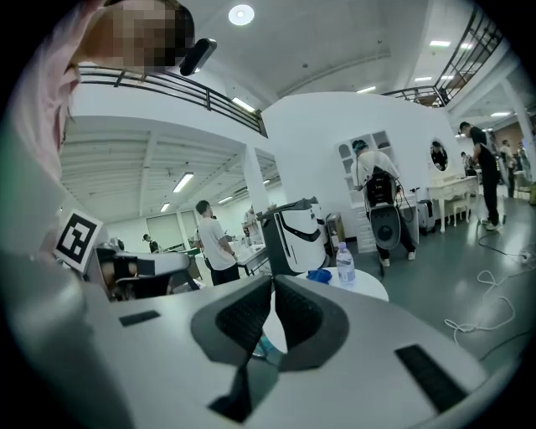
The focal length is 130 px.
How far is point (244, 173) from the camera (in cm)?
218.9
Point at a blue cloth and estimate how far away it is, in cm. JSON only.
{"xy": [322, 276], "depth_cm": 51.6}
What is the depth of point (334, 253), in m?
1.813
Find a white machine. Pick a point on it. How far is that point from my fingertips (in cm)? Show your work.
Where the fingertips would meet: at (265, 271), depth ≈ 10.7 cm
White machine: at (293, 237), depth ≈ 137.4 cm
Ahead = object depth − fingertip depth = 137.4 − 10.7 = 126.7 cm
Right of the fingertips ≈ 22.6 cm
Down from the fingertips ≈ 22.3 cm
Distance = √(ahead² + right² + down²) = √(126.7² + 22.6² + 22.3²) = 130.6 cm
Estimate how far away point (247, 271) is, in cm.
155.4
